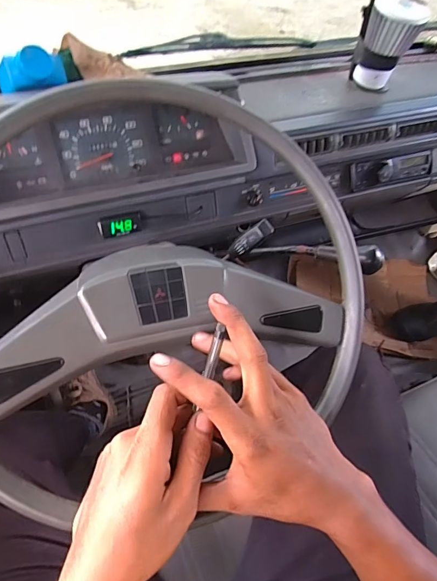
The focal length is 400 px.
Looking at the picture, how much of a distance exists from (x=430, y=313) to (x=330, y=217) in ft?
3.121

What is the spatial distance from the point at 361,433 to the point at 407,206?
2.337ft

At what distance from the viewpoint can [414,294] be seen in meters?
1.314

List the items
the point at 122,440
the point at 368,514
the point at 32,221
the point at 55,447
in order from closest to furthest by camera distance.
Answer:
the point at 122,440 < the point at 368,514 < the point at 32,221 < the point at 55,447

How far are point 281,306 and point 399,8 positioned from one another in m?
0.530

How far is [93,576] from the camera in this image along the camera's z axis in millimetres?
259

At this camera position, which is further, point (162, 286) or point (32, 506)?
point (162, 286)

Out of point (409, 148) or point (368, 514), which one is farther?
point (409, 148)

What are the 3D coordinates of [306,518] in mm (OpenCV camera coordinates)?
(68, 177, 314)

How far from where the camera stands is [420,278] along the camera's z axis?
132.0cm

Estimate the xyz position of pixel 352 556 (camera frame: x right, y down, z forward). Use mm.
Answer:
(105, 210, 321)

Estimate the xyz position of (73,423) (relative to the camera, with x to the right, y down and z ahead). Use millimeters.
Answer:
(-275, 253, 765)

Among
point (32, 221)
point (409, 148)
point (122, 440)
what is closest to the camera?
point (122, 440)

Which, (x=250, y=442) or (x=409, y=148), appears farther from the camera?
(x=409, y=148)

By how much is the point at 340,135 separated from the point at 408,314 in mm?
759

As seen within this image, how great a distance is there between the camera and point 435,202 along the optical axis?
1061 millimetres

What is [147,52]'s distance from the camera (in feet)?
2.155

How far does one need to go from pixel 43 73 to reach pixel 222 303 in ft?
1.309

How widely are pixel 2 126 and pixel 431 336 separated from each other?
48.56 inches

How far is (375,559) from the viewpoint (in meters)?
0.313

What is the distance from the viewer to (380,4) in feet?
1.990

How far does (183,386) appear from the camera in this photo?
0.289 metres

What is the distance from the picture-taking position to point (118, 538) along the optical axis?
26.3 cm
